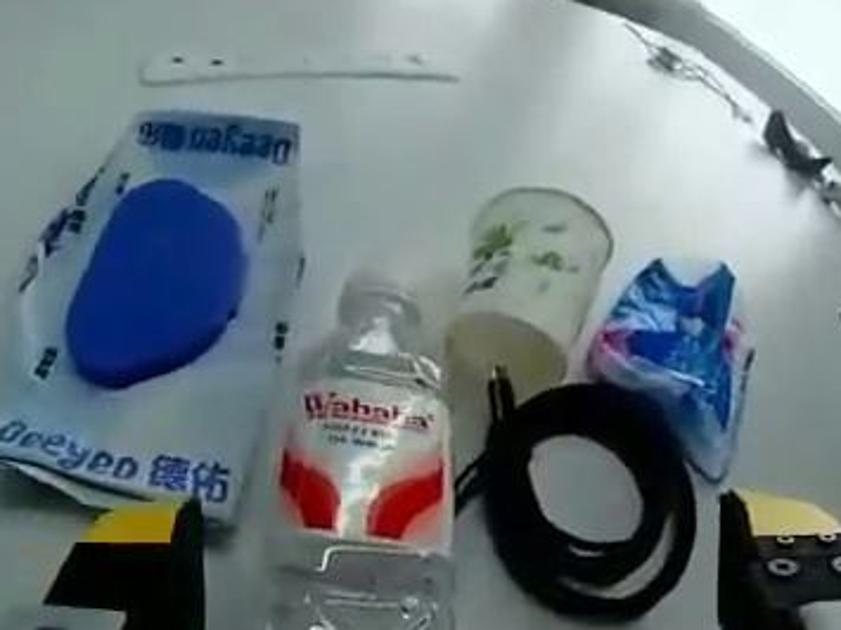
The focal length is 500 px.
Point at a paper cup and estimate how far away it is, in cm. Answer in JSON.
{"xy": [543, 242], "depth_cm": 21.4}
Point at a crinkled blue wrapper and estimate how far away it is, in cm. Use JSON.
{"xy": [673, 346], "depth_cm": 26.6}
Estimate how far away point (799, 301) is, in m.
0.431
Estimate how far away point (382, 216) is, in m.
0.284
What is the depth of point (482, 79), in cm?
48.6
